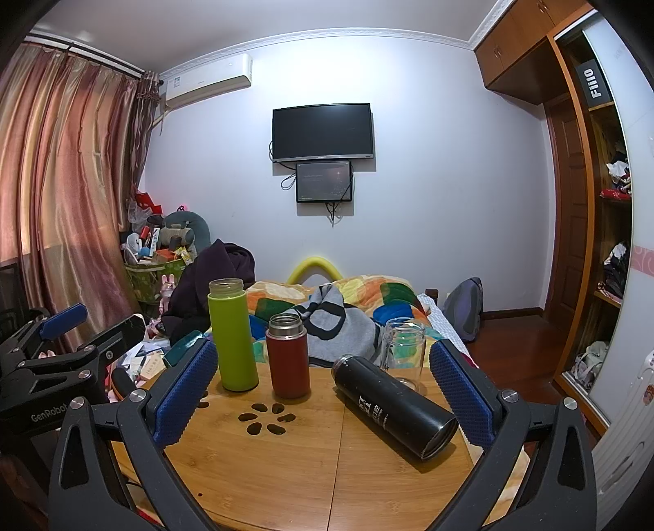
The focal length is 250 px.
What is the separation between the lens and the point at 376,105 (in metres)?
1.600

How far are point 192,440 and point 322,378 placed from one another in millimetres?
245

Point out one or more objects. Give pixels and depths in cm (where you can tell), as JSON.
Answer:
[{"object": "clear glass jar", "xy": [403, 353]}, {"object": "black cup", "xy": [395, 404], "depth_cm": 25.7}, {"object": "wardrobe", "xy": [605, 244]}]

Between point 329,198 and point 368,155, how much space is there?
0.431m

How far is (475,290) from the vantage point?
1.588m

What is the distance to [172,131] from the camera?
179.3 centimetres

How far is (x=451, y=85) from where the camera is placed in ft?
4.805

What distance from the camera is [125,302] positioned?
153.5 centimetres

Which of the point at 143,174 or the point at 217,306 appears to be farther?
the point at 143,174

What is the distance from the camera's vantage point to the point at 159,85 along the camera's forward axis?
1620 mm

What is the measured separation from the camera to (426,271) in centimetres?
186.1

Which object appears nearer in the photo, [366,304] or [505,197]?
[366,304]

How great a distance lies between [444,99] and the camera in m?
1.509

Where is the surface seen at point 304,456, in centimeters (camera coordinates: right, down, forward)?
(-1.9, 21.7, 23.8)

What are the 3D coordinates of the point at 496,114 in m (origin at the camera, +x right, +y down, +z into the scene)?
(1.522, -1.351, 1.466)

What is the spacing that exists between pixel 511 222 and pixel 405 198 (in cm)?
100.5

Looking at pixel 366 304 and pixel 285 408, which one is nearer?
pixel 285 408

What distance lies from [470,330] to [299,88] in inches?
89.45
